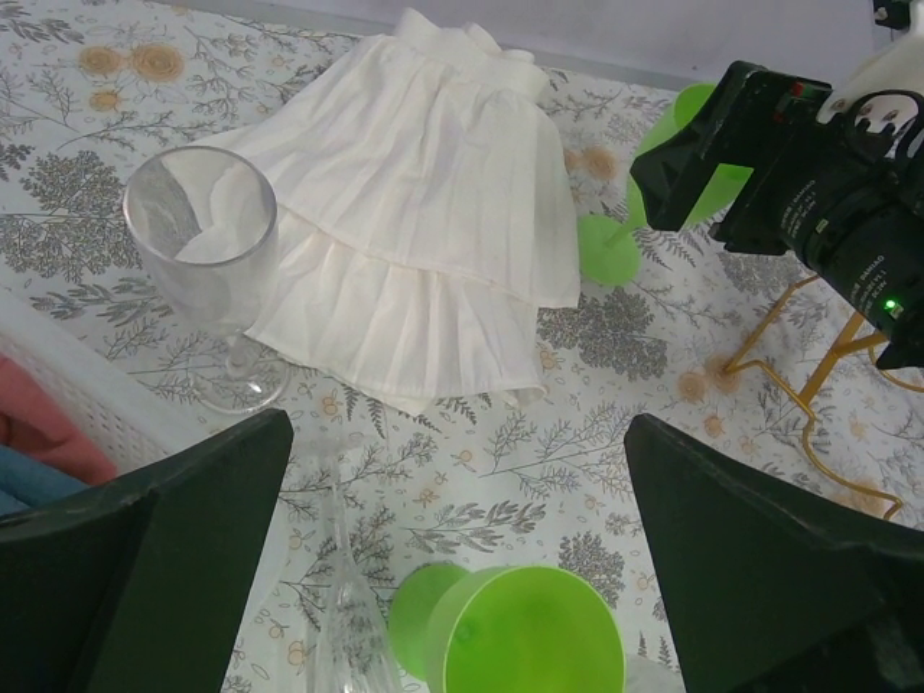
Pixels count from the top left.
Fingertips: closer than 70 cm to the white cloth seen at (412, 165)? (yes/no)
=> Yes.
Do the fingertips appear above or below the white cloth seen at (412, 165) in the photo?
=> Below.
